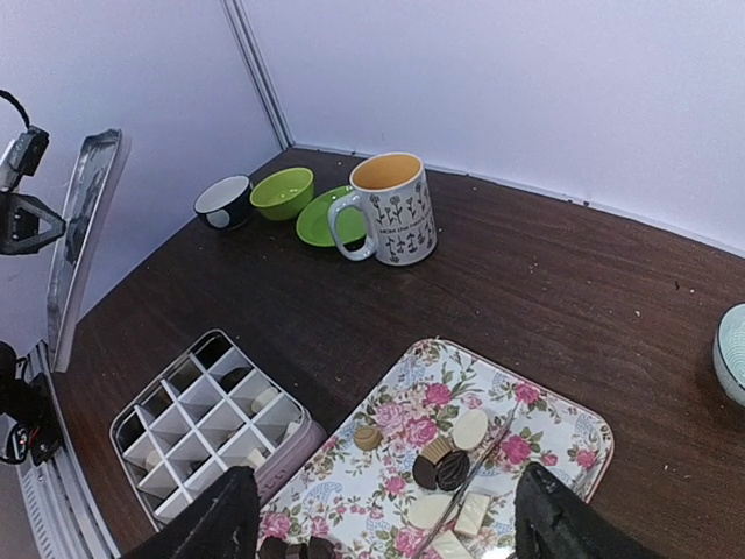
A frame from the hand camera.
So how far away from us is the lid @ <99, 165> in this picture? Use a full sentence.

The lid sits 26 cm from the camera.

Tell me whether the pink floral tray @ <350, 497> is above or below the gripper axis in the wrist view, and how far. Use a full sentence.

Looking through the wrist camera, the vertical separation between the gripper's forward line and the pink floral tray is 21 cm down.

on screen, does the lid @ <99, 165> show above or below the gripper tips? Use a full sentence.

The lid @ <99, 165> appears above the gripper tips in the camera image.

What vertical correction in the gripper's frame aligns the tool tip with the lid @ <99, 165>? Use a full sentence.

The TCP, moving up or down in the gripper frame to center on the lid @ <99, 165>, needs to go 7 cm up.

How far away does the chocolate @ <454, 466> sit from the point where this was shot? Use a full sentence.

Measured from the camera, the chocolate @ <454, 466> is 29 cm away.

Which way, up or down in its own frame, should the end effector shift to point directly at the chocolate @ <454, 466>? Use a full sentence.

For pointing at the chocolate @ <454, 466>, the required vertical shift in the gripper's frame is down.

